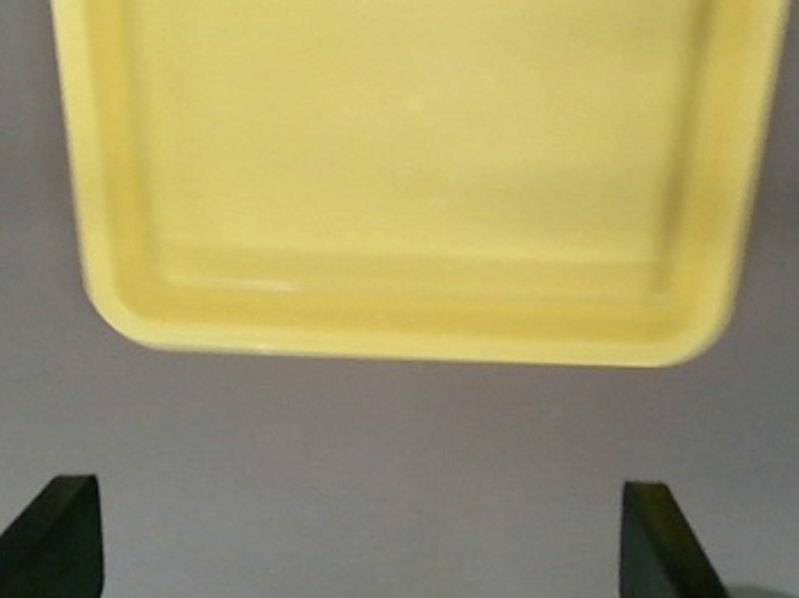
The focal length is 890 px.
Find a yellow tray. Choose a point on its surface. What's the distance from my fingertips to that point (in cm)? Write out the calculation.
Where the fingertips would meet: at (372, 500), depth ≈ 16.4 cm
Yellow tray: at (421, 83), depth ≈ 44.2 cm
Ahead = object depth - fingertip depth = 44.2 - 16.4 = 27.8 cm
Right of the fingertips ≈ 0.6 cm
Down from the fingertips ≈ -10.8 cm
Distance = √(ahead² + right² + down²) = √(27.8² + 0.6² + (-10.8)²) = 29.8 cm
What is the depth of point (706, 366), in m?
0.502
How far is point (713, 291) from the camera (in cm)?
46.0
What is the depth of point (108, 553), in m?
0.564
